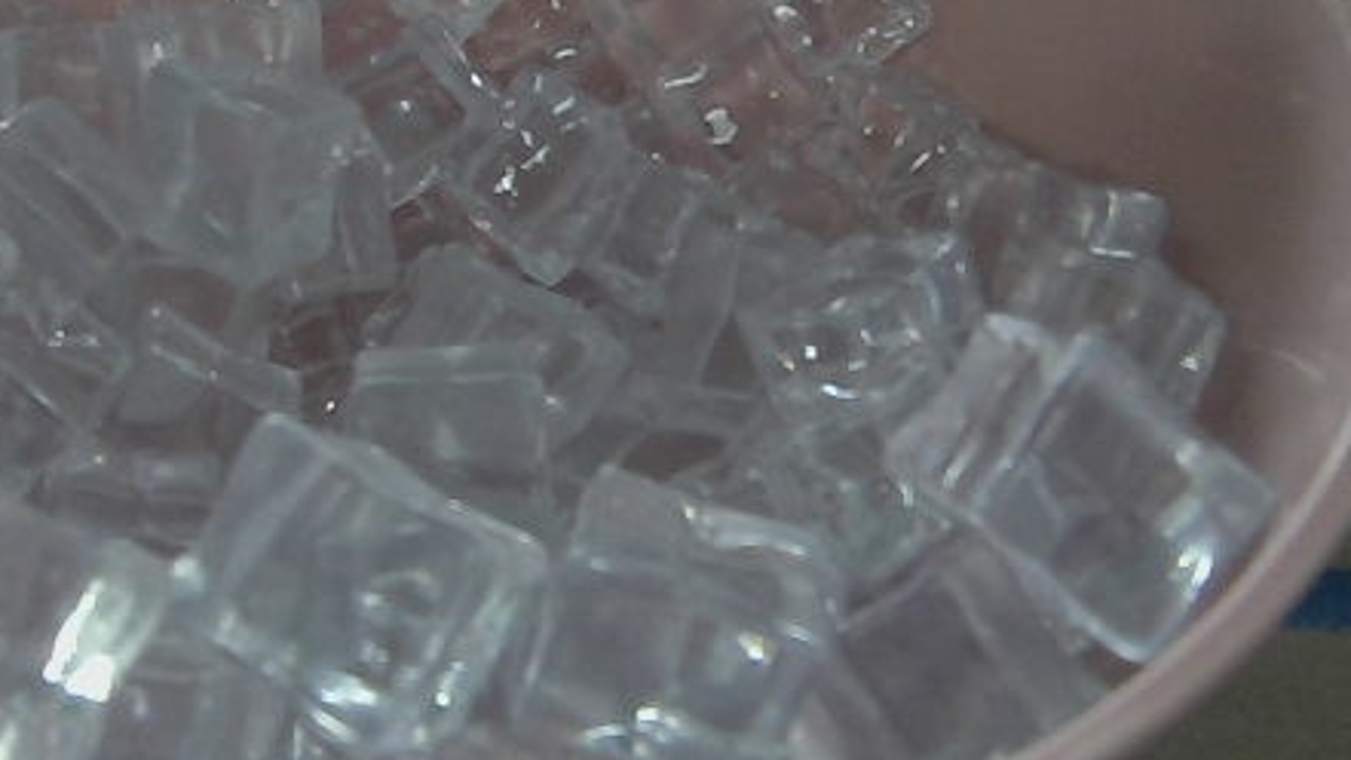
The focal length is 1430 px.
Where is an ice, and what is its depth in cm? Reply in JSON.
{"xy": [298, 547], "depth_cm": 12.3}
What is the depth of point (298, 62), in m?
0.211
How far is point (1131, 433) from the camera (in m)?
0.135
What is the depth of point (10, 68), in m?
0.197
